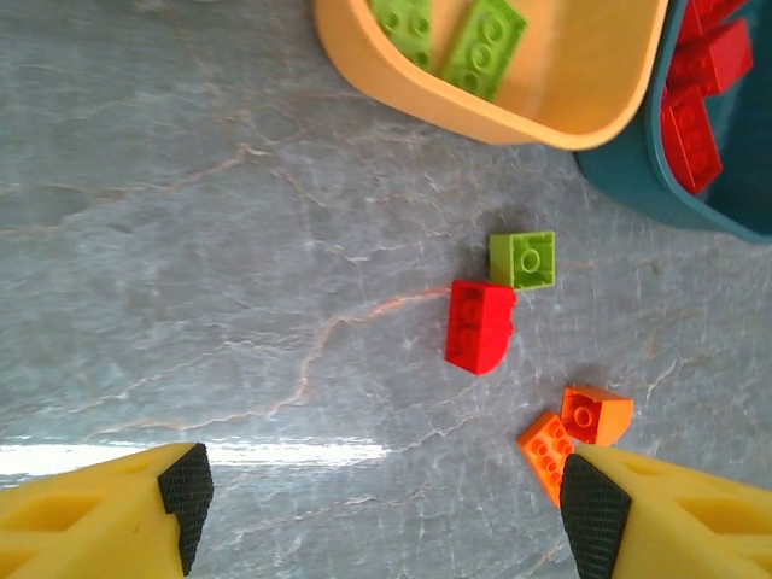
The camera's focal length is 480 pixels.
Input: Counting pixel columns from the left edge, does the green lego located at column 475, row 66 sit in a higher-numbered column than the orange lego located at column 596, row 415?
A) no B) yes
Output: A
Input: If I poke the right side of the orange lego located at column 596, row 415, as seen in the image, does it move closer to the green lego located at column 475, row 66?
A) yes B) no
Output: A
